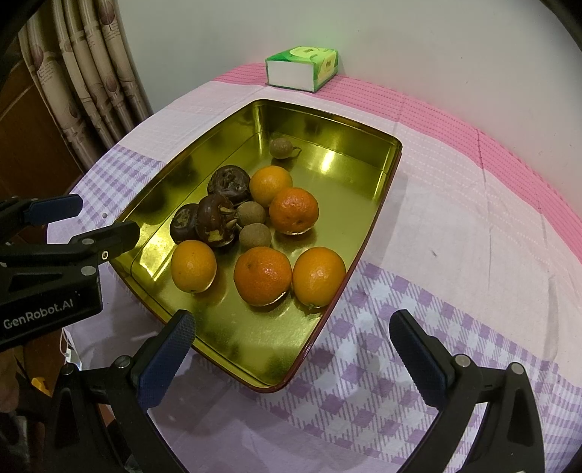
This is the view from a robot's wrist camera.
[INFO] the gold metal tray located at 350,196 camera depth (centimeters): 21.4
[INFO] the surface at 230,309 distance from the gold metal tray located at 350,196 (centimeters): 14.7
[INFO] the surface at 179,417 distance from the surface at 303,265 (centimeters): 14.8
